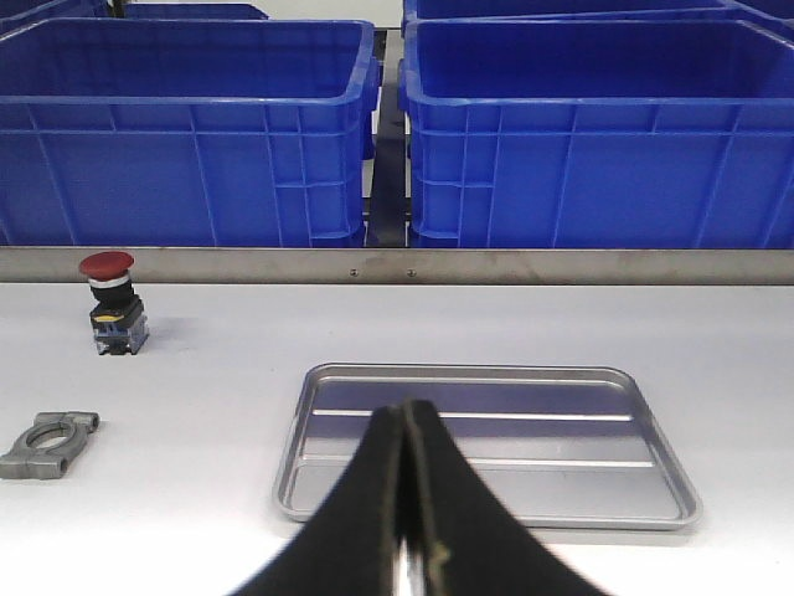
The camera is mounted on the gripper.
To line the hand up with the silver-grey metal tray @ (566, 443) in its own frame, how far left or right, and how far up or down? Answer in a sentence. Go 4.1 inches to the right and 6.3 inches down.
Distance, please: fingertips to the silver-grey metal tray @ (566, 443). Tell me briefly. My estimate: 11.8 inches.
